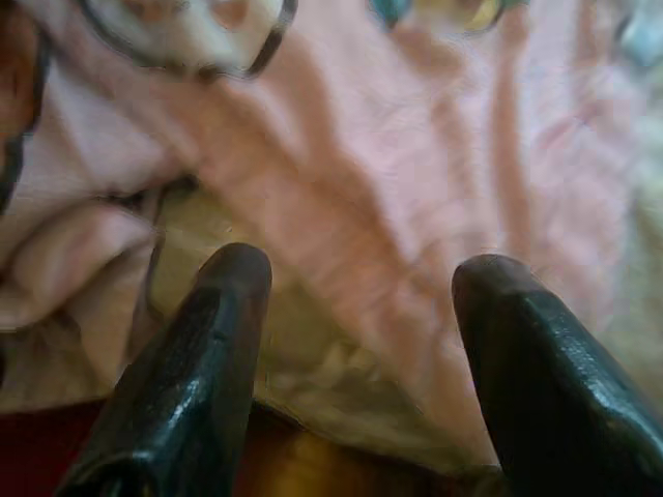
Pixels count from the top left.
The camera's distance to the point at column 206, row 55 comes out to 26.2 cm.
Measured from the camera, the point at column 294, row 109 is 25.4 cm away.
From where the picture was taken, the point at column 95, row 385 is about 30.5 cm away.
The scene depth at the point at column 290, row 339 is 25.4 cm.
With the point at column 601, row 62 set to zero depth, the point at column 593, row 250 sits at -6.3 cm.
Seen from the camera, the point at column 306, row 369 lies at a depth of 26.1 cm.
